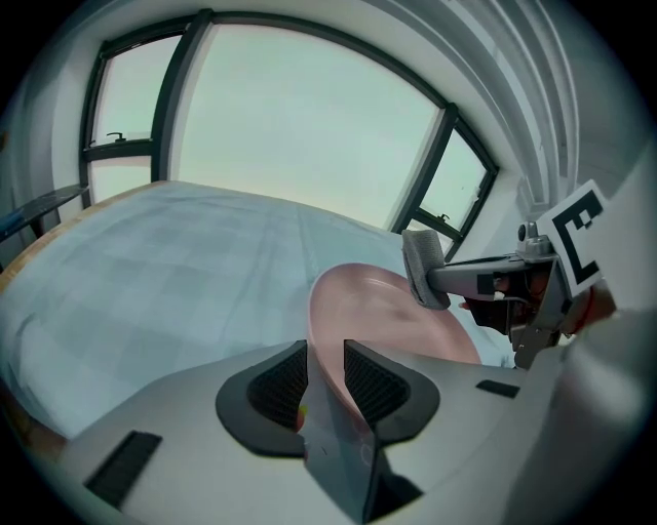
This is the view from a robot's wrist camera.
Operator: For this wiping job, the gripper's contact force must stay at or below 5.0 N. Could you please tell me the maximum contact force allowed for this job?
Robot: The maximum contact force allowed is 5.0 N.
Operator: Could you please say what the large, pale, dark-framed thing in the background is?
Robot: A window
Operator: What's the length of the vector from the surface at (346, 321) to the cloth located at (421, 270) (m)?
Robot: 0.110m.
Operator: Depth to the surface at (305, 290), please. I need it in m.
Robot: 0.211m.
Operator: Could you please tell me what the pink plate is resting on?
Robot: A light blue cloth
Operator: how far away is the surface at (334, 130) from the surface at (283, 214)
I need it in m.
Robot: 0.672m.
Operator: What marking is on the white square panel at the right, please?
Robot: A black, blocky marker pattern
